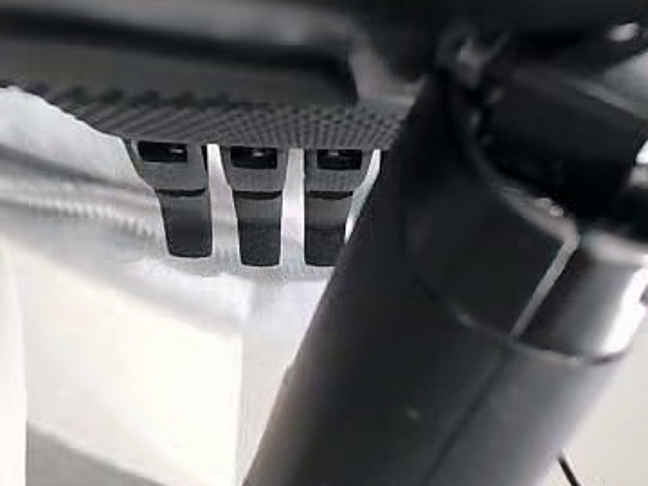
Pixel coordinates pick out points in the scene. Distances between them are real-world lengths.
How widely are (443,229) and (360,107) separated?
2.1 cm

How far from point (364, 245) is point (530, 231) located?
0.018m

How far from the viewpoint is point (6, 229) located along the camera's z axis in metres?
0.174

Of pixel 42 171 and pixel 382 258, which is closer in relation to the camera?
pixel 382 258

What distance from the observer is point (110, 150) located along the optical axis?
0.137m

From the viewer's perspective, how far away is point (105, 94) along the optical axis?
6.7cm

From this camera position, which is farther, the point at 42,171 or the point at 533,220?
the point at 42,171

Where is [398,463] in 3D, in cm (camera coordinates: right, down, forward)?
(0.9, 2.7, 6.4)

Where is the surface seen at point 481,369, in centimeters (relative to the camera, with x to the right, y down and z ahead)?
(1.7, 1.4, 5.7)

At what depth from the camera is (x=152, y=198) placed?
16.4cm

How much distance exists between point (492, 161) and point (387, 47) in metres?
0.015

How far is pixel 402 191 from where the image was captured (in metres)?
0.058

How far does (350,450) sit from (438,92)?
4.2 centimetres

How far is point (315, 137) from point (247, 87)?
0.055ft

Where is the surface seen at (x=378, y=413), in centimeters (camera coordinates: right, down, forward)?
(0.7, 2.0, 6.3)

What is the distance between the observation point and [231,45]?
5.9 cm

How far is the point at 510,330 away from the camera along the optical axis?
55 millimetres

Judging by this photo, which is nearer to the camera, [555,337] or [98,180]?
[555,337]

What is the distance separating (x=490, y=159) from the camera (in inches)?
2.20

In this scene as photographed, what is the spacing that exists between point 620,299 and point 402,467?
3.1cm

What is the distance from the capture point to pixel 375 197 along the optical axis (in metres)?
0.062
